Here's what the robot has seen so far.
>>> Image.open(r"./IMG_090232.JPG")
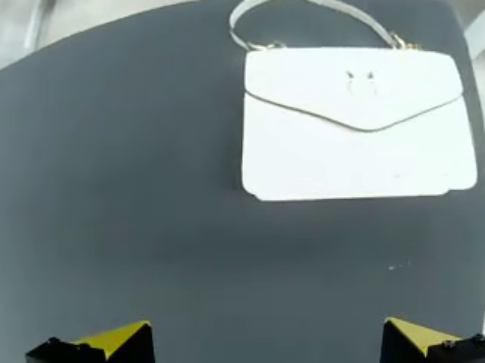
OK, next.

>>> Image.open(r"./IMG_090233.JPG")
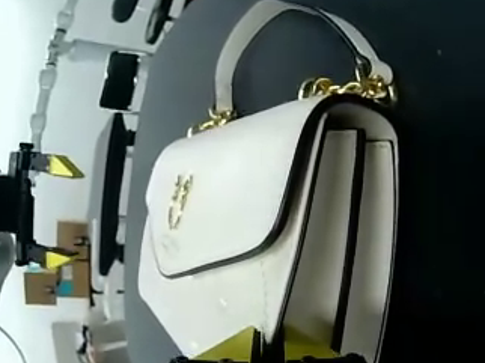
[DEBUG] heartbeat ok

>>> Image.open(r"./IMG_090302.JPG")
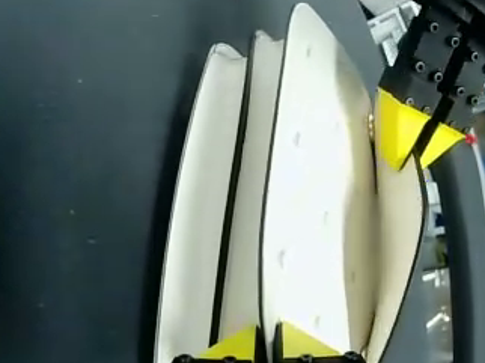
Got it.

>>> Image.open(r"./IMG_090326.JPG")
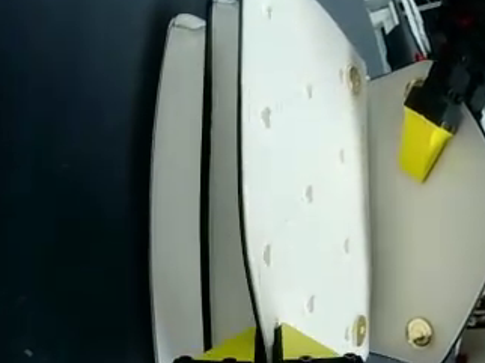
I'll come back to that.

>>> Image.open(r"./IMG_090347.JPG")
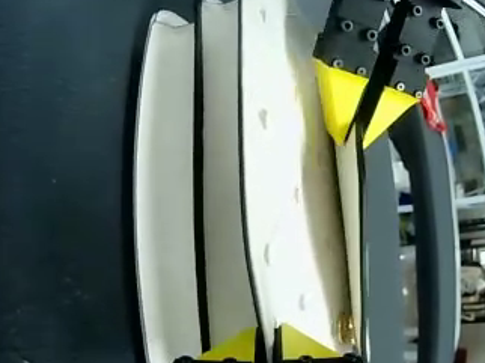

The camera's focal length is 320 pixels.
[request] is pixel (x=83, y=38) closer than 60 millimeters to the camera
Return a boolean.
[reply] False
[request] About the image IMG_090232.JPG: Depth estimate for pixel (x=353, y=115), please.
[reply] Approx. 233 millimeters
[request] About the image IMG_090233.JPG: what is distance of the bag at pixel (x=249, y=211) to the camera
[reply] Approx. 110 millimeters
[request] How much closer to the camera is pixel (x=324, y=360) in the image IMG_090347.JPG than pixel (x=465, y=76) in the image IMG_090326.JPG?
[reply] 57 millimeters
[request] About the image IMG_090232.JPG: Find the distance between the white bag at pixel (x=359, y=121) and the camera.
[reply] Approx. 232 millimeters
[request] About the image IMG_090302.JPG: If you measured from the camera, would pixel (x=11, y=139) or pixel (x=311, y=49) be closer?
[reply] Pixel (x=11, y=139)
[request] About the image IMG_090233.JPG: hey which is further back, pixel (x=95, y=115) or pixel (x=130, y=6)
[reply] Pixel (x=95, y=115)
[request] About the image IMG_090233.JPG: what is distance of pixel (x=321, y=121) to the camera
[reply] Approx. 97 millimeters
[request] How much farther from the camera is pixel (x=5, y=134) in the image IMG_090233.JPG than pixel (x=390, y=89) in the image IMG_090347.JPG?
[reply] 1983 millimeters
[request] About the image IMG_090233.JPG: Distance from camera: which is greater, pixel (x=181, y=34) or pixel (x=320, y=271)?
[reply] Pixel (x=181, y=34)
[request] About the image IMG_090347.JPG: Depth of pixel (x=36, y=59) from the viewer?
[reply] Approx. 106 millimeters
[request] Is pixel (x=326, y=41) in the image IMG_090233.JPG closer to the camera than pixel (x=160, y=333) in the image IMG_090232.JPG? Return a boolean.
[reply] True
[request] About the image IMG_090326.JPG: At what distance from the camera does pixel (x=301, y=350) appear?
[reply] Approx. 85 millimeters
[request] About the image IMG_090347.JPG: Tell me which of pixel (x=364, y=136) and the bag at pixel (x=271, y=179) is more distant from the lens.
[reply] Pixel (x=364, y=136)
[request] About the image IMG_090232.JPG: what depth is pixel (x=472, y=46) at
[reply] Approx. 615 millimeters
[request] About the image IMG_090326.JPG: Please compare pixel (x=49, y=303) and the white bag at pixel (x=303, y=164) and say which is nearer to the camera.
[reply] Pixel (x=49, y=303)
